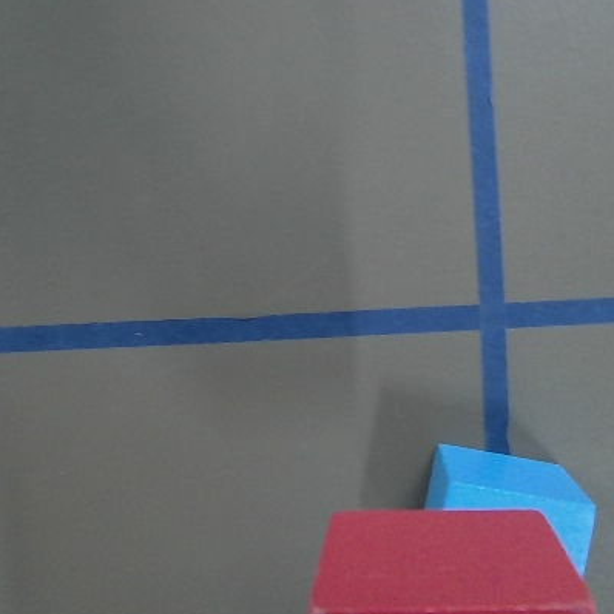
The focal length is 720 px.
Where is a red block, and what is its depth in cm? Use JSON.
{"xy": [409, 579], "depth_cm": 14.0}
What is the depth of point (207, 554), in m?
0.28
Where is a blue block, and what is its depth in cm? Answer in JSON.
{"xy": [471, 479], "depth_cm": 23.6}
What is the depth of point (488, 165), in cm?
27.6
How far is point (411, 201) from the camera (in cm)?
27.6
